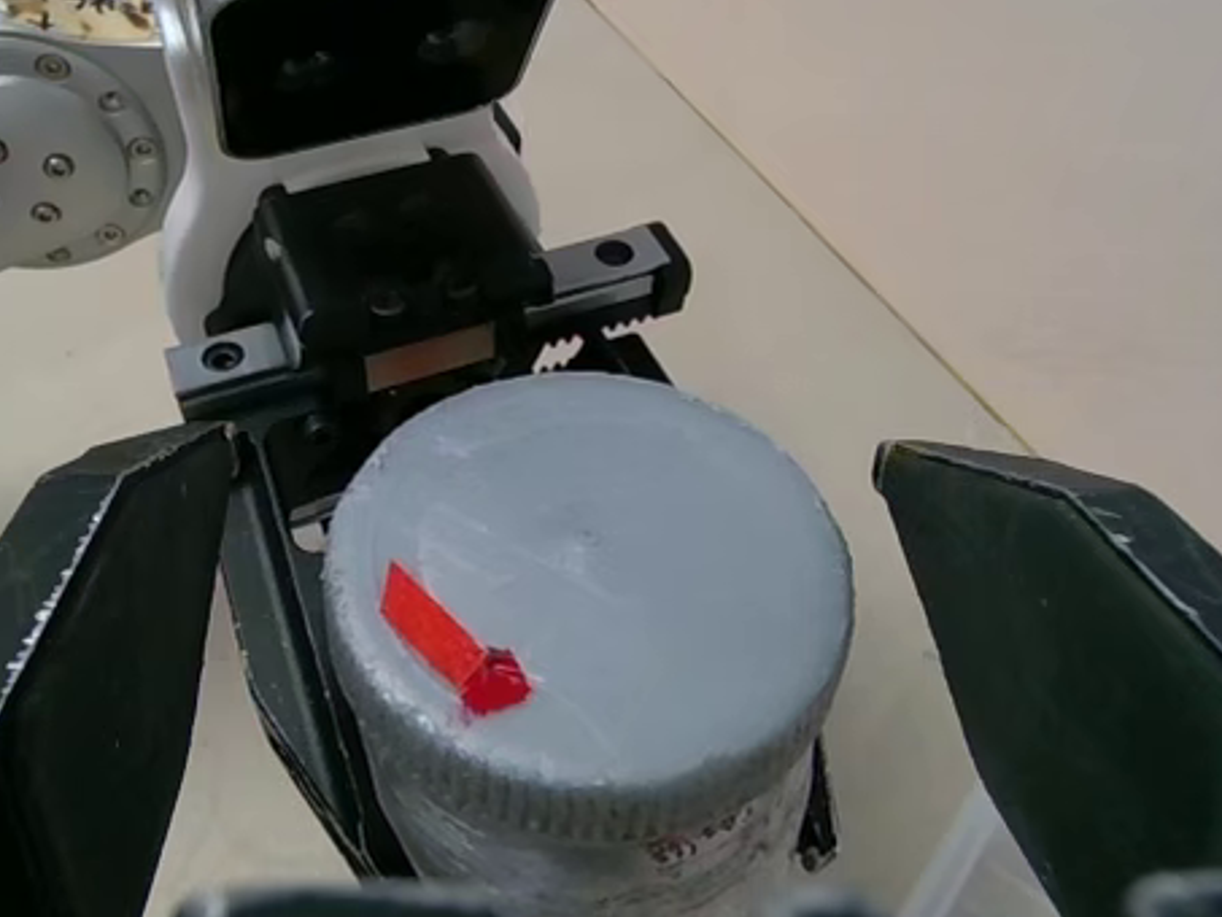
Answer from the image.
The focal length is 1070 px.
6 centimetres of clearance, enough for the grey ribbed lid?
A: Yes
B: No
A
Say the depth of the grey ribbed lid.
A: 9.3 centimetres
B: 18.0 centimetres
A
